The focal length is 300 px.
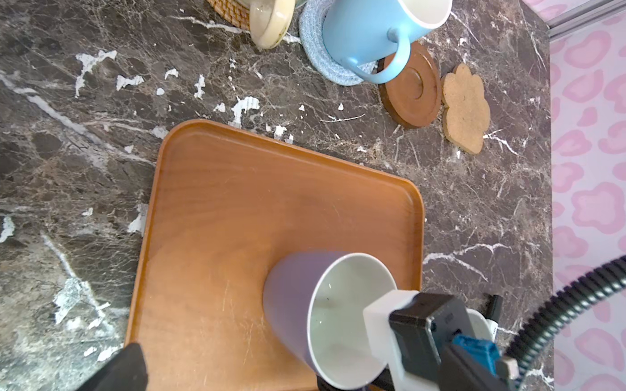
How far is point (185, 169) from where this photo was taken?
0.241 meters

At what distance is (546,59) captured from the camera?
0.652 m

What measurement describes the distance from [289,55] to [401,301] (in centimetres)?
25.0

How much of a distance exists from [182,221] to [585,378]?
75.7 centimetres

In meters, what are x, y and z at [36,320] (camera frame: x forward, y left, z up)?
(0.186, 0.184, -0.078)

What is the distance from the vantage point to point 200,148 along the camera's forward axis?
0.249 metres

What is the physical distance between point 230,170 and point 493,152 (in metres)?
0.445

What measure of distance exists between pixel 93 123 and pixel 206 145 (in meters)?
0.084

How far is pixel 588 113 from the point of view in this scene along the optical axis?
0.657 metres

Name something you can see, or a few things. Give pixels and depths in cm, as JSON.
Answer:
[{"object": "blue coaster", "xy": [314, 28], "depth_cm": 32.3}, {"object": "lavender cup", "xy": [288, 297], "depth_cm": 23.4}]

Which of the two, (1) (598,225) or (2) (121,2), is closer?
(2) (121,2)

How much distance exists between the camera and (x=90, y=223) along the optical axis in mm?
206

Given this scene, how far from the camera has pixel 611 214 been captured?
0.604 metres

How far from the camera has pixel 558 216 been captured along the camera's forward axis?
0.668m

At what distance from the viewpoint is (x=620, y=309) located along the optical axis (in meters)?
0.576

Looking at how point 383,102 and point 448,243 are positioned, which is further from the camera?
point 448,243

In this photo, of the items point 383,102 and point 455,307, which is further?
point 383,102

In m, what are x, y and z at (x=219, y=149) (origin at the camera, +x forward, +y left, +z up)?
(0.258, 0.084, 0.038)
